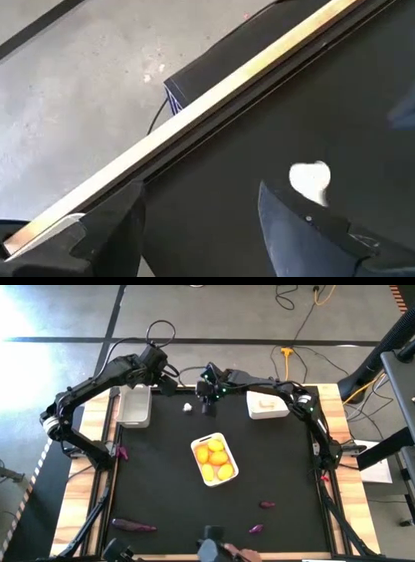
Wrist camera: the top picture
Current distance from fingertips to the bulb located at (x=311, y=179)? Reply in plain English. The fingertips are 233 mm from the bulb located at (x=311, y=179).
